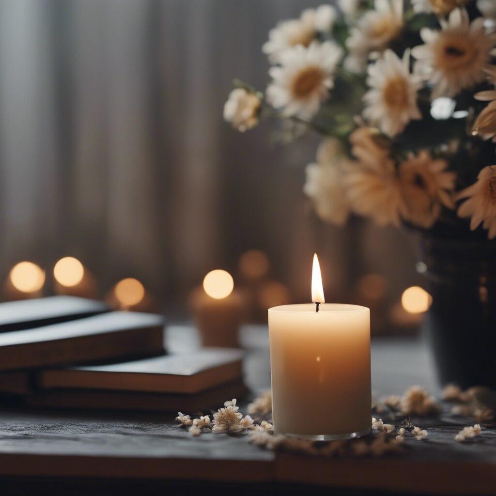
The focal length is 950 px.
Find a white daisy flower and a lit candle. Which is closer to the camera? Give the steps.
White daisy flower: pixel (373, 181), depth: about 69.7 cm
Lit candle: pixel (320, 368), depth: about 56.2 cm
Depths: 56.2 < 69.7
Answer: lit candle
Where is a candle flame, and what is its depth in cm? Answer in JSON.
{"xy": [317, 283], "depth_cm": 58.3}
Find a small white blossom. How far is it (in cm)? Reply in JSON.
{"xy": [303, 79], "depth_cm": 73.8}
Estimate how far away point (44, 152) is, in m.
1.172
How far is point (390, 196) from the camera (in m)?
0.686
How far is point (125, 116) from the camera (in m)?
1.159
